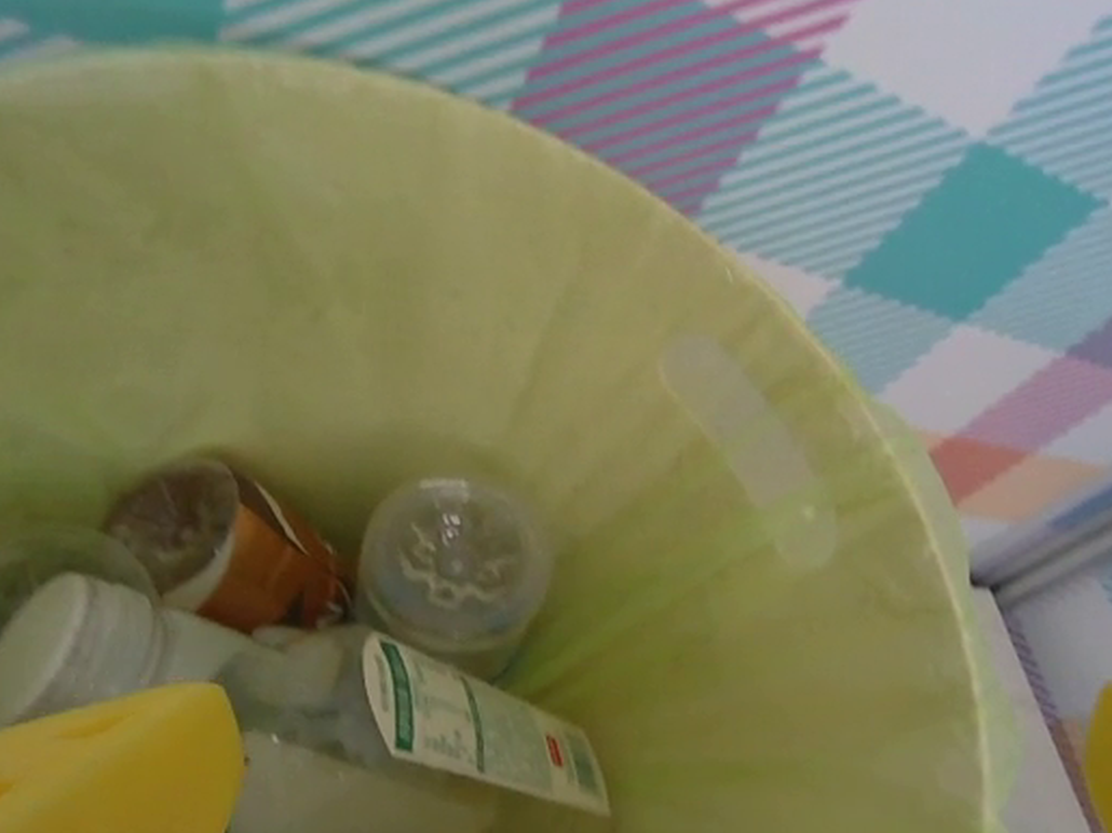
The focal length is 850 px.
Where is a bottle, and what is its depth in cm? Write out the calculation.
Location: (454, 555)
Edges: (368, 527), (538, 607)
Size in the image = √((538 − 368)² + (607 − 527)²) = 188 px
Physical size ≈ 6.6 cm
Depth = focal length × physical size ÷ size in the image = 850 × 6.6 ÷ 188 = 29.8 cm
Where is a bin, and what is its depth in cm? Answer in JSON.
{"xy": [333, 275], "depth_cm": 26.9}
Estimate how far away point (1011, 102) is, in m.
0.321
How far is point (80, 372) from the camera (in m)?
0.231
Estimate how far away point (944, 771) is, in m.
0.203
